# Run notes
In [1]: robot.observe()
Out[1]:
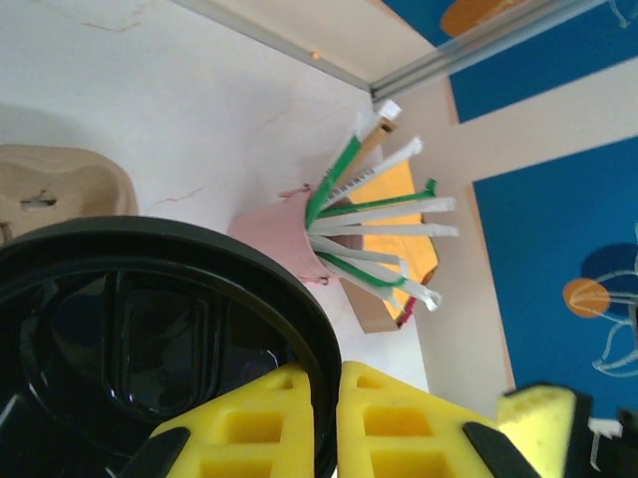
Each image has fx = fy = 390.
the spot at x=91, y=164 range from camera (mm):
277
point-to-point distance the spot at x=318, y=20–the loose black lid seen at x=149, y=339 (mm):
597
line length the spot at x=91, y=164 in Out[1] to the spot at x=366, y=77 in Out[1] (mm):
623
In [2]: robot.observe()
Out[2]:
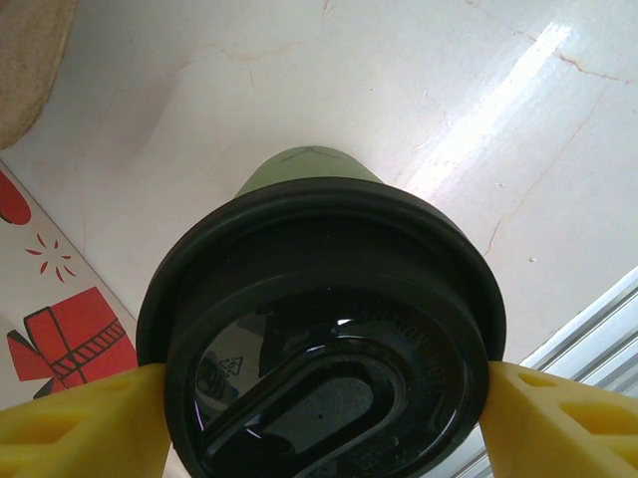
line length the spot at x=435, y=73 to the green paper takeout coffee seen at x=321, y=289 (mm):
139
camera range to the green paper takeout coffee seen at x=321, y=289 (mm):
70
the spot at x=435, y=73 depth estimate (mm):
170
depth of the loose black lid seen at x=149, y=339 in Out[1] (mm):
99
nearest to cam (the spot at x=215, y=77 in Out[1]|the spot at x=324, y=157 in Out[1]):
spot at x=215, y=77 in Out[1]
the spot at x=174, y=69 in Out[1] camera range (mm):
416
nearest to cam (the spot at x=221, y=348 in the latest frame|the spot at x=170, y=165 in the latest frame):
spot at x=221, y=348 in the latest frame
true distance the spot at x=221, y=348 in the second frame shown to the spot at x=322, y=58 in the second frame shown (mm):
135
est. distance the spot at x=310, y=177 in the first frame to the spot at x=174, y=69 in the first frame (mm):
223
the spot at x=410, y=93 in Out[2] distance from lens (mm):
173
